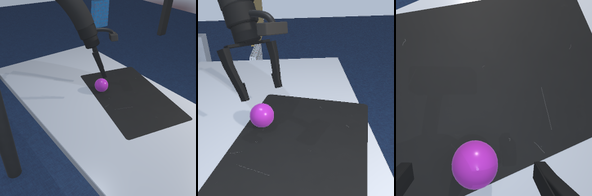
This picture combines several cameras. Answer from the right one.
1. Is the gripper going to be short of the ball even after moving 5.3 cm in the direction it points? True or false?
false
